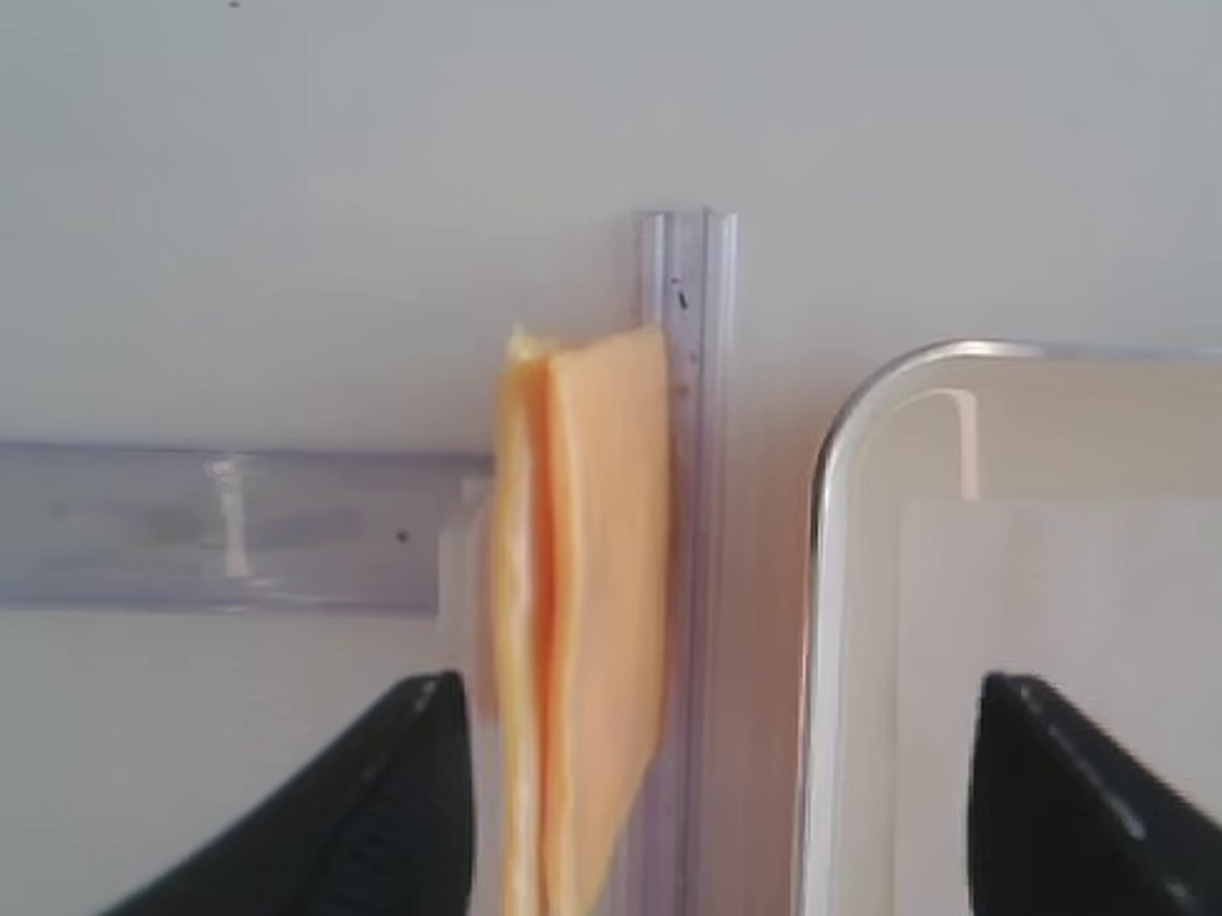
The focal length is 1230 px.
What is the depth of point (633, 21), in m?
0.24
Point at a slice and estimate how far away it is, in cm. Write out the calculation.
Location: (605, 387)
Edges: (604, 884), (607, 340)
Size in pixels = sqrt((607 - 604)^2 + (884 - 340)^2) = 544 px
Actual size ≈ 8.6 cm
Distance = focal length * actual size / size in pixels = 1230 * 8.6 / 544 = 19.4 cm
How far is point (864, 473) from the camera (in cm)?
25.9
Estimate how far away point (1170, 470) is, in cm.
26.0
